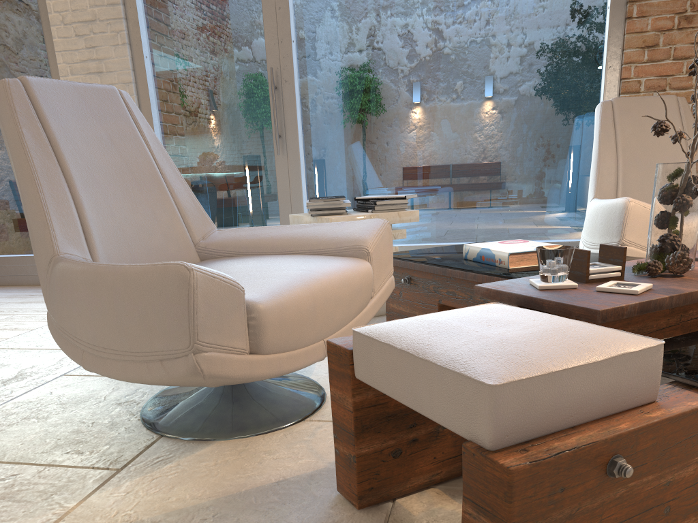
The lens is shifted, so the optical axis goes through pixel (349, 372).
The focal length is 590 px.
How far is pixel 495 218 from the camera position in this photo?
3.77 m

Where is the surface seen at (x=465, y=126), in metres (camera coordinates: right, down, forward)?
(0.71, -1.51, 3.64)

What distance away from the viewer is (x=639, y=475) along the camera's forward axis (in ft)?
2.97

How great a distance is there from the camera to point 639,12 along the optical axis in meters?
3.19

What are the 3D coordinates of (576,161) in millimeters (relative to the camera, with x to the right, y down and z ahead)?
(1366, -1266, 3571)

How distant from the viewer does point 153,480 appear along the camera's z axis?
4.70 ft

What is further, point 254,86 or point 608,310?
point 254,86

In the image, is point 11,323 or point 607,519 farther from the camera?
point 11,323

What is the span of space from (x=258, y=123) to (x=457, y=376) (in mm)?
3546

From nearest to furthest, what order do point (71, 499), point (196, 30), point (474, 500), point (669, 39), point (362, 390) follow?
point (474, 500) < point (362, 390) < point (71, 499) < point (669, 39) < point (196, 30)

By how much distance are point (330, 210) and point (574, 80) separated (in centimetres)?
177

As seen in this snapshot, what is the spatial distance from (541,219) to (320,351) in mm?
2586

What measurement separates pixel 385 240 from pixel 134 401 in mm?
985

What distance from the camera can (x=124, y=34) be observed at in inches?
150

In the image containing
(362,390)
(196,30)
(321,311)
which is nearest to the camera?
(362,390)

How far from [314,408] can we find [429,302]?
0.81 meters

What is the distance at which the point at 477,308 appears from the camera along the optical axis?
3.77 ft

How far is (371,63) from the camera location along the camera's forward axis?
364 cm

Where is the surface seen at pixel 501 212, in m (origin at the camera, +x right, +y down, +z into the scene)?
(0.96, -1.01, 3.75)

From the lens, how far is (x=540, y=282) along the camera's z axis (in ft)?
4.83

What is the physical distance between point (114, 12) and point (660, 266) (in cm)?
380

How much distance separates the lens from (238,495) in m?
1.34

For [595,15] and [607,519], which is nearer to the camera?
[607,519]
